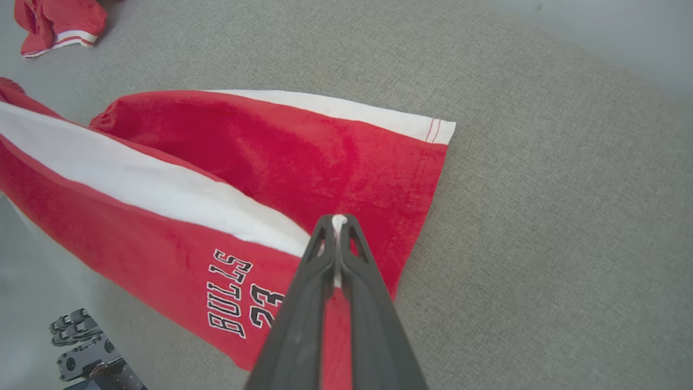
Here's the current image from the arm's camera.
> Looking from the camera, how much further away is pixel (255, 34) than pixel (130, 170)? Answer in inches. Tell me briefly.
Approximately 4.9 inches.
> Looking from the camera, how much further away is pixel (219, 54) than pixel (609, 82)? Answer in inches. Tell me briefly.
Approximately 1.9 inches.
> Less than 10 inches from the camera: is that where pixel (427, 134) is?
Yes
> What's the distance from my viewpoint to pixel (602, 143)? Answer in inches. Tell me briefly.
Somewhere near 7.5 inches.
> Distance of pixel (410, 45) from the lens? Answer in inches. Tell me briefly.
Looks like 9.1 inches.
> What's the length of the vector from pixel (602, 143) to pixel (130, 170)? Answer in inches. Tell me briefly.
Straight line: 12.1 inches.
> Measure the straight-line distance from pixel (410, 45) to pixel (427, 134). Answer in inches. Tell me briefly.
About 3.5 inches.
